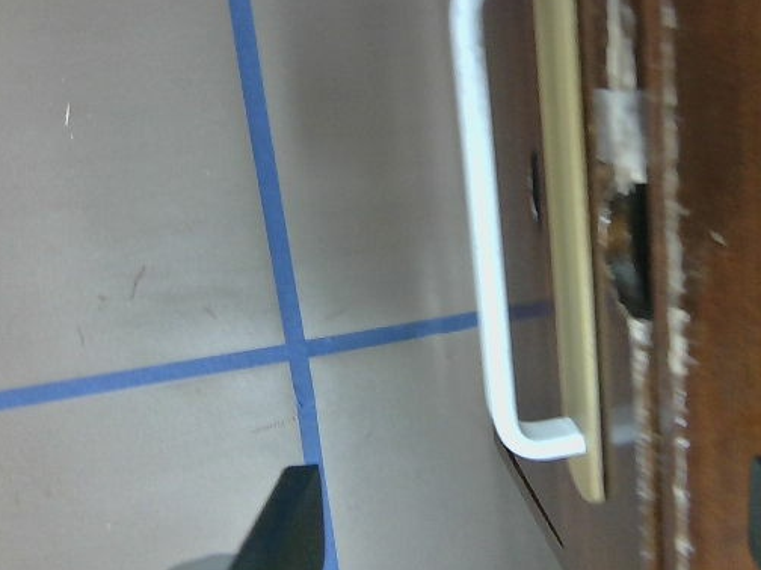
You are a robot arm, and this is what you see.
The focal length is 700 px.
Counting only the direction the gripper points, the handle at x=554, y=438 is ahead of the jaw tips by 0.078 metres.
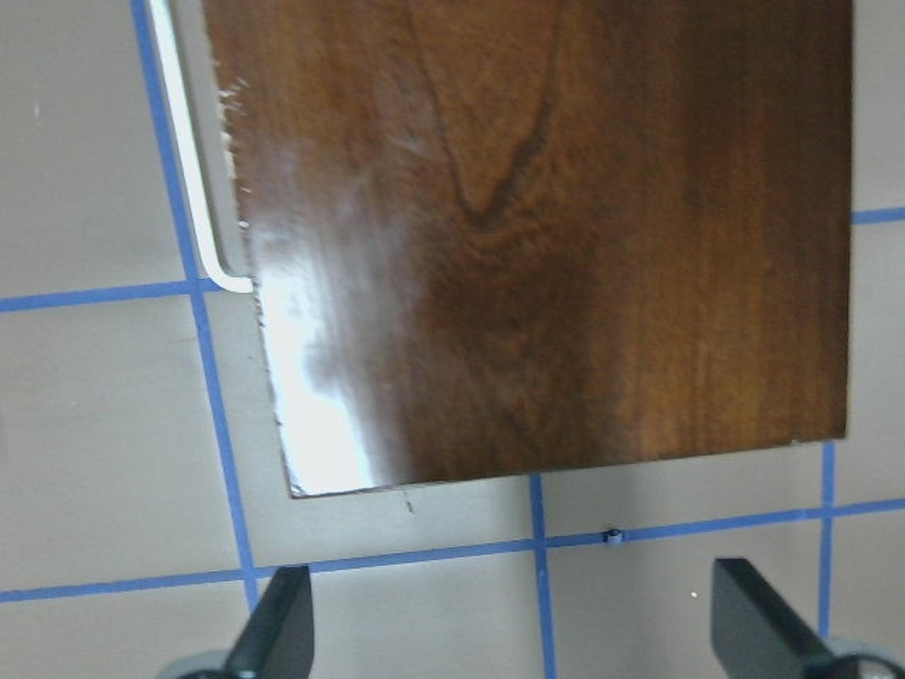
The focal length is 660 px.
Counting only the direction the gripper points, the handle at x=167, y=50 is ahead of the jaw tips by 0.318 metres.
